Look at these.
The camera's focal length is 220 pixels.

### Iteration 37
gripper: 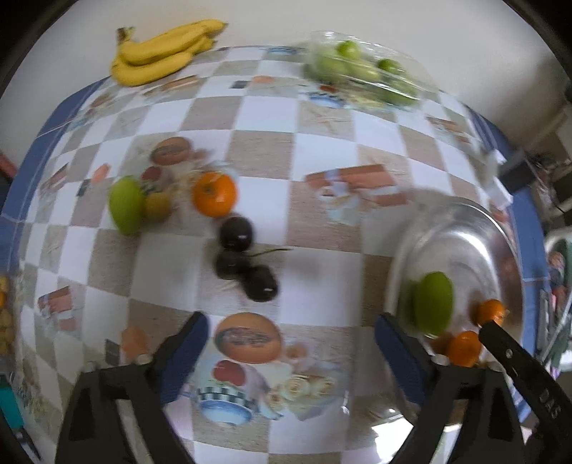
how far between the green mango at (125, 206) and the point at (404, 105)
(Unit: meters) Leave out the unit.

0.359

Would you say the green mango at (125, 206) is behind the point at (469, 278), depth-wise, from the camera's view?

No.

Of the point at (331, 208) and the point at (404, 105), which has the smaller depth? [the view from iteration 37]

point at (331, 208)


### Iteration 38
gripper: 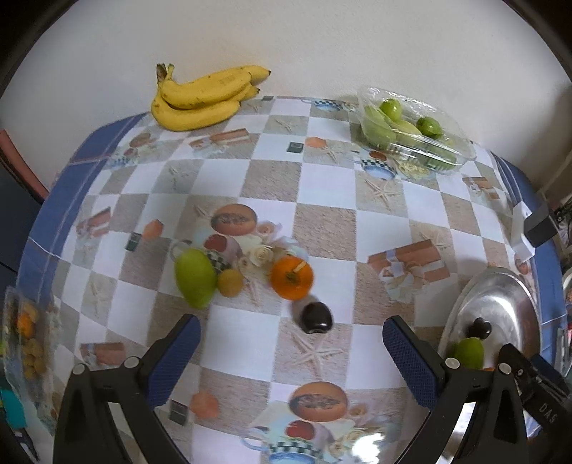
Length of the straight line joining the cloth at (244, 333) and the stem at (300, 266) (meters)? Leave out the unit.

0.079

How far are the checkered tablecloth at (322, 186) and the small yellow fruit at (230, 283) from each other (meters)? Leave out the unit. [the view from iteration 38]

0.150


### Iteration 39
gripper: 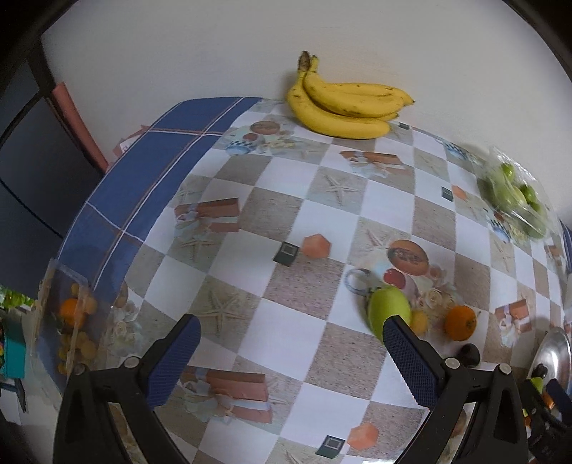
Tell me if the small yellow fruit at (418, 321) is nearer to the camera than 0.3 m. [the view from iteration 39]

Yes.

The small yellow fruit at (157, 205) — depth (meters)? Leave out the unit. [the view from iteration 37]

0.157

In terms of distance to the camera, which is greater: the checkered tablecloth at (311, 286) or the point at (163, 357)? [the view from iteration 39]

checkered tablecloth at (311, 286)

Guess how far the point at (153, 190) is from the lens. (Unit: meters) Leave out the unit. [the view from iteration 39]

0.289

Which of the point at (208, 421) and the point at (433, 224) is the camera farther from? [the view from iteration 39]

point at (433, 224)

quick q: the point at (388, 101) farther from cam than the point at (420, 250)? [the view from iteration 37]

Yes.

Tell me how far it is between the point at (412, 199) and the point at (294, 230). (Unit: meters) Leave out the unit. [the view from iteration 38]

0.157

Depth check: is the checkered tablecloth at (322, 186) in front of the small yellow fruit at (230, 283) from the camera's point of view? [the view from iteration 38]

No.

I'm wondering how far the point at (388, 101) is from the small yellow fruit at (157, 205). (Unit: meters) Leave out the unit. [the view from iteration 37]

0.315

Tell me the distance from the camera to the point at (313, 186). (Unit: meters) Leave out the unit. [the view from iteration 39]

0.261

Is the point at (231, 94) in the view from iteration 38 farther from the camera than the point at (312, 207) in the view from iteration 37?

Yes.

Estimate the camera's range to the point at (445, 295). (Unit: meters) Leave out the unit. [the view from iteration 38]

0.193

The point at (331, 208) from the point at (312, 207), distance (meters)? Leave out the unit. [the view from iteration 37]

0.017

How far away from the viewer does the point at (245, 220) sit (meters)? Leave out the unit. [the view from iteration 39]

0.248

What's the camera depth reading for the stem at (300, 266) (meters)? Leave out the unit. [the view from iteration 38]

0.177

